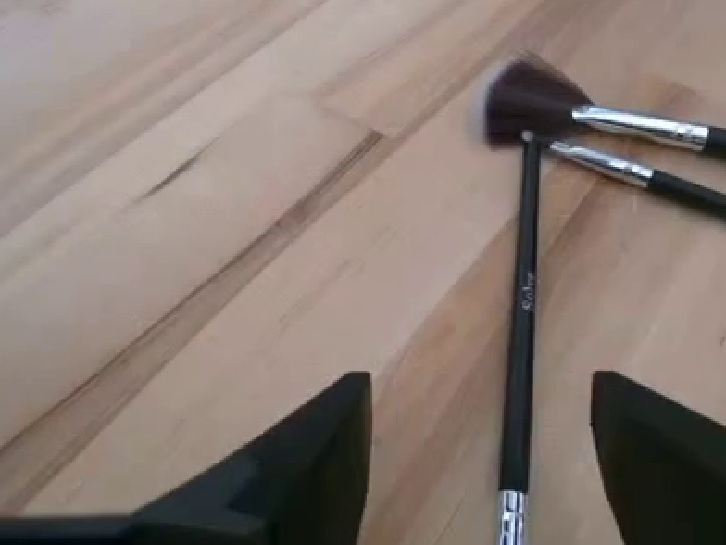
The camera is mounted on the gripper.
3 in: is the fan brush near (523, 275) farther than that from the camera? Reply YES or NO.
YES

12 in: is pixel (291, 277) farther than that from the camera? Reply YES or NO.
NO

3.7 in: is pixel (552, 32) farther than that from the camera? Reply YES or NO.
YES

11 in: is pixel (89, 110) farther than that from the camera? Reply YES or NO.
NO

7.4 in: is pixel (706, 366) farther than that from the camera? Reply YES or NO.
NO

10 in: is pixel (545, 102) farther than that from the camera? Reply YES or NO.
NO

